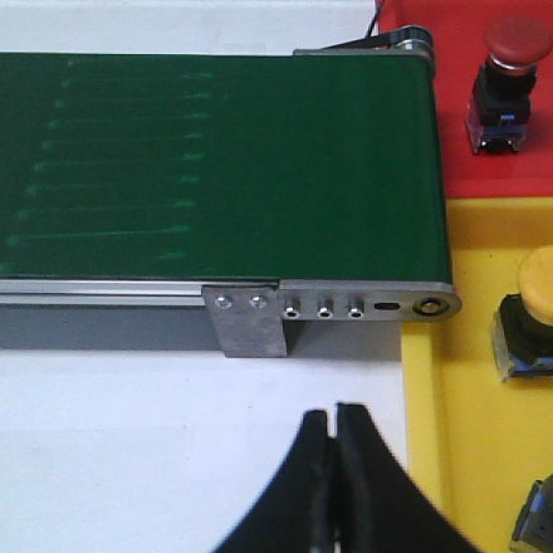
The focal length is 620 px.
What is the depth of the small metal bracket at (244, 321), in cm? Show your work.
True size ≈ 3.4 cm
Opposite edges: (211, 321), (282, 321)
Size in pixels = 282 - 211 = 71 px
Distance from the camera = focal length · true size / size in pixels = 620 · 3.4 / 71 = 29.7 cm
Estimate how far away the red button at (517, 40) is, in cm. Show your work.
True size ≈ 3.6 cm
Opposite edges: (485, 40), (552, 40)
Size in pixels = 552 - 485 = 67 px
Distance from the camera = focal length · true size / size in pixels = 620 · 3.6 / 67 = 33.3 cm
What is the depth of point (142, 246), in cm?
27.9
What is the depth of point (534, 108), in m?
0.423
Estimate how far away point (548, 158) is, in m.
0.398
